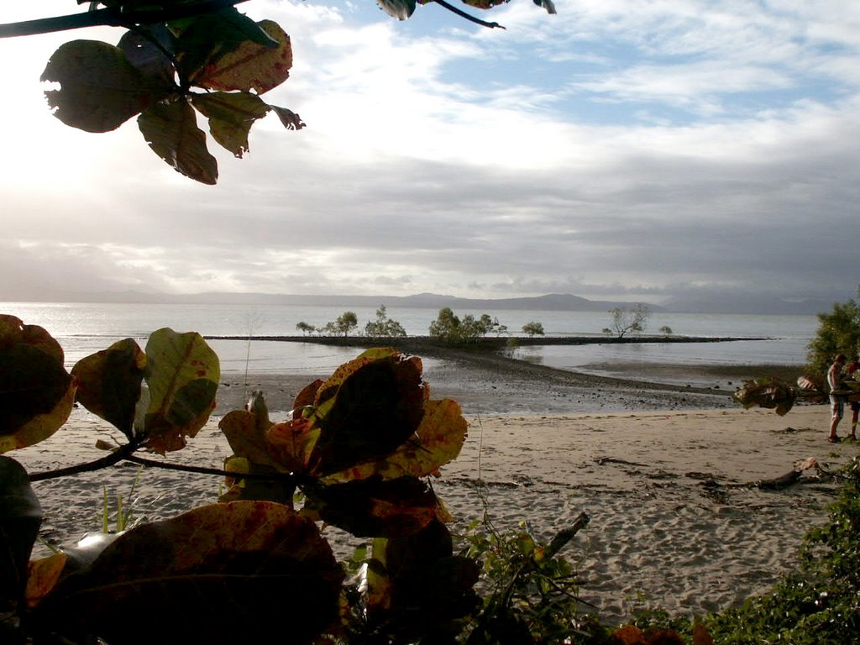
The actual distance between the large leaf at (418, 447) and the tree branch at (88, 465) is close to 0.366 m.
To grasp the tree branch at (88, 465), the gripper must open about 0.011 m.
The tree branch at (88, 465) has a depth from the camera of 1.026 m.
